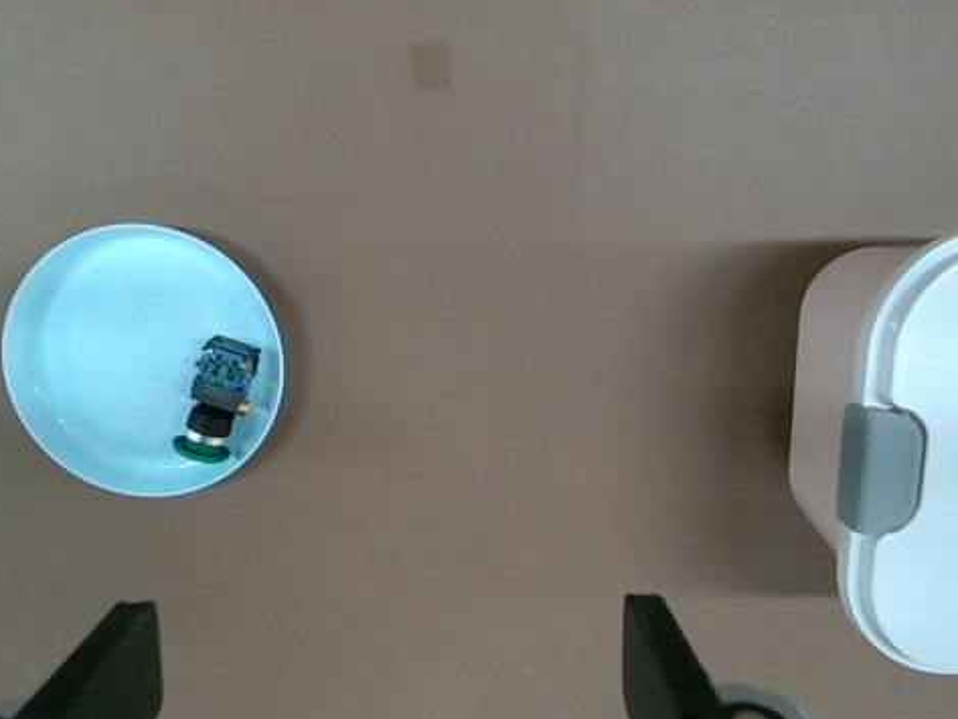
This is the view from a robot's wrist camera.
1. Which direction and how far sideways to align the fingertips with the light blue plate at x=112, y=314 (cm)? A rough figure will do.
left 21 cm
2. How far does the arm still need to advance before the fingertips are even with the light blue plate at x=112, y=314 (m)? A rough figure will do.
0.36 m
